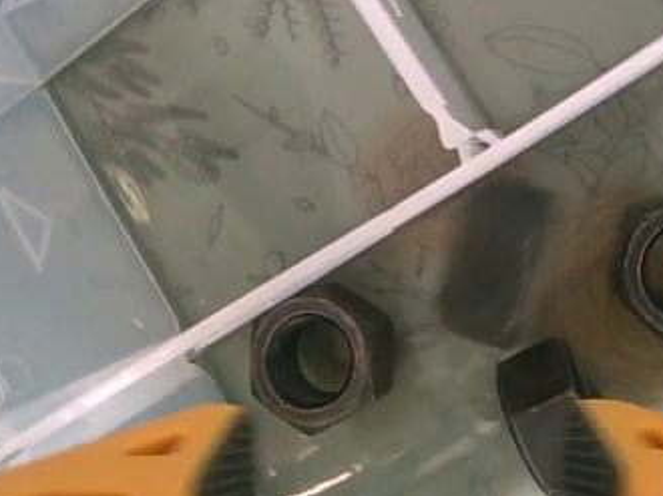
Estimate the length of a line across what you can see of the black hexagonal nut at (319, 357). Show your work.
True size: about 2.8 cm
Endpoints: (252, 391), (390, 322)
Size in pixels = sqrt((390 - 252)^2 + (391 - 322)^2) = 154 px
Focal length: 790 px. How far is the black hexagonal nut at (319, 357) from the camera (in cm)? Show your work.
Depth = focal length * true size / size in pixels = 790 * 2.8 / 154 = 14.4 cm
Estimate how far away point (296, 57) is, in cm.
15.7
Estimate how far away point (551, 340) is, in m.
0.144
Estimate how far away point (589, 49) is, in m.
0.146
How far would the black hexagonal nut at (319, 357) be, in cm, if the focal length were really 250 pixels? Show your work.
Depth = focal length * true size / size in pixels = 250 * 2.8 / 154 = 4.5 cm
